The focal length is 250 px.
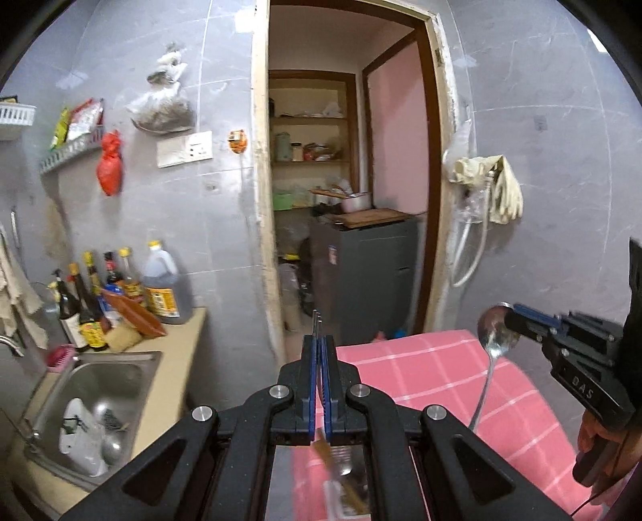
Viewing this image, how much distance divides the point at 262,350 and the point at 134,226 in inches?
24.76

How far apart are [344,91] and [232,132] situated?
1.67m

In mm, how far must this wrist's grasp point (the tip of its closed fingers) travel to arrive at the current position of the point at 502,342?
156

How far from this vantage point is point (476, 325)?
0.93 m

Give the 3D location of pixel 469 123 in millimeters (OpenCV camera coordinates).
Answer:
(597, -613, 686)

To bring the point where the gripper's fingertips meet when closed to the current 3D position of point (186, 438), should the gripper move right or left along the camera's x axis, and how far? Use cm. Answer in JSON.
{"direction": "left", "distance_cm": 3.8}

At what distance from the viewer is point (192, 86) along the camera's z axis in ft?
1.60

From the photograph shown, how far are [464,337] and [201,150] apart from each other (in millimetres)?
869

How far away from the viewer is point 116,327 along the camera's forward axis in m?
0.51

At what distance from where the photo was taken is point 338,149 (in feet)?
6.31

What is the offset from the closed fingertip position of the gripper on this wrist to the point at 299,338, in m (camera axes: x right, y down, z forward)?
(-0.131, 0.407, 1.692)

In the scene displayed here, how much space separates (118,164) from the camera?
0.48 m

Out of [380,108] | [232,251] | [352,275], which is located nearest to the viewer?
[232,251]

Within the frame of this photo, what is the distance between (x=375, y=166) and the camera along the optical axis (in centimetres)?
172.2

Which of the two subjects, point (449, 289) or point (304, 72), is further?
point (304, 72)

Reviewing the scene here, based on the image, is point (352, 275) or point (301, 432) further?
point (352, 275)

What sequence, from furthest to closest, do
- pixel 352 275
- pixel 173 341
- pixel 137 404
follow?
pixel 352 275 > pixel 173 341 > pixel 137 404

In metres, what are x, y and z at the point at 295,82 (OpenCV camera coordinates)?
(-0.181, -1.629, 1.560)

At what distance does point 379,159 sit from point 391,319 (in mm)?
1148

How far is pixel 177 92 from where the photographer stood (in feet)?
1.43

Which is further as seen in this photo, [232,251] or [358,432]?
[232,251]

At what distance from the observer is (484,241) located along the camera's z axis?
2.709ft

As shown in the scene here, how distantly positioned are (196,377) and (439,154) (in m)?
1.33

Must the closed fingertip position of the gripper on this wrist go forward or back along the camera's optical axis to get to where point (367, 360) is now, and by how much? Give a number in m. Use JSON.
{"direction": "forward", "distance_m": 0.377}

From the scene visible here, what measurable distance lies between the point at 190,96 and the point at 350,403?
0.81 m

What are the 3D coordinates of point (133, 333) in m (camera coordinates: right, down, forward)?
(-0.513, 0.152, 0.540)

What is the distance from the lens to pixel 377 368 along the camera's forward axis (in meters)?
0.49
